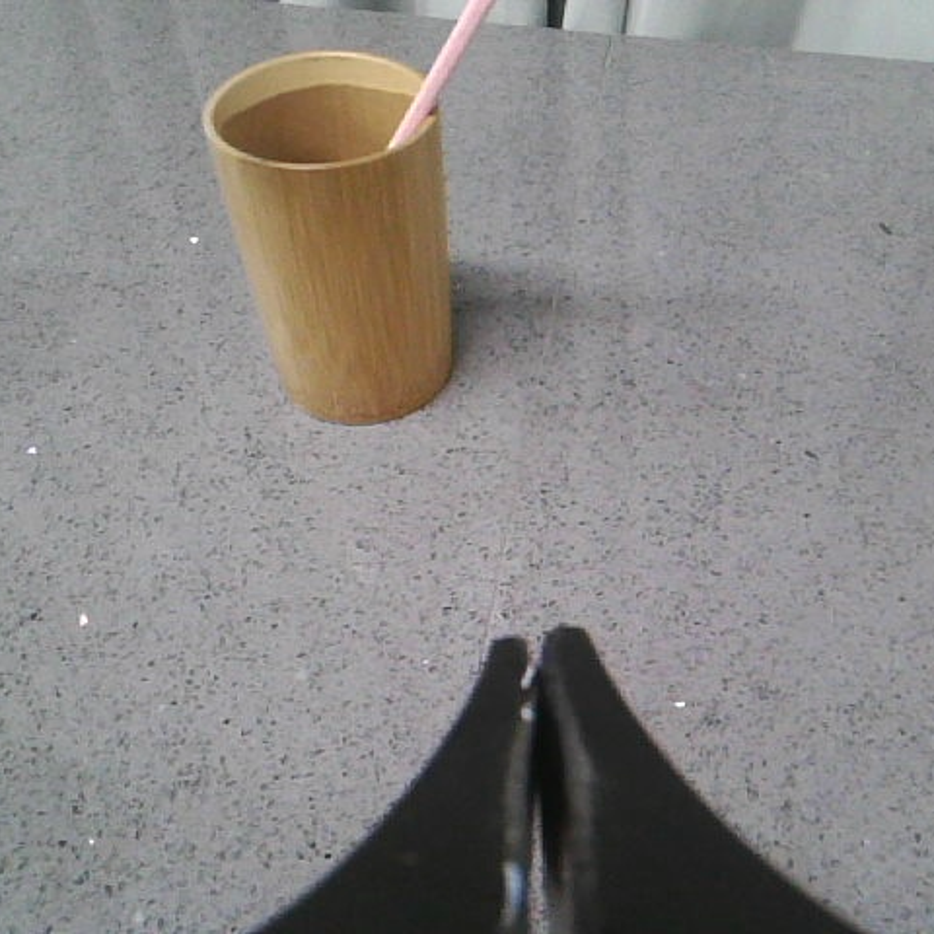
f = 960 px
The length of the bamboo cylinder at [337, 215] is about 0.146m.
In camera coordinates, the bamboo cylinder at [337, 215] has a depth of 0.331m.
A gripper closing on the bamboo cylinder at [337, 215] needs an opening of about 0.078m.
